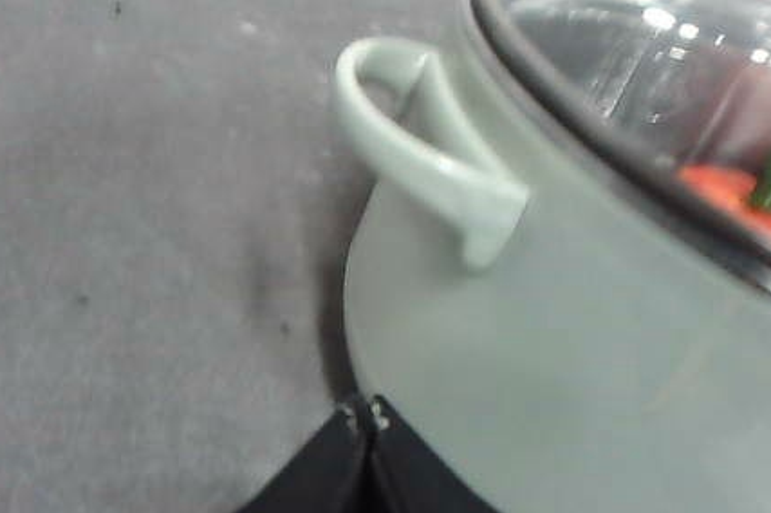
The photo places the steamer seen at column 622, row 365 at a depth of 18.7 cm.
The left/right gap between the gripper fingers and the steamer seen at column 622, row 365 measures 5.8 cm right.
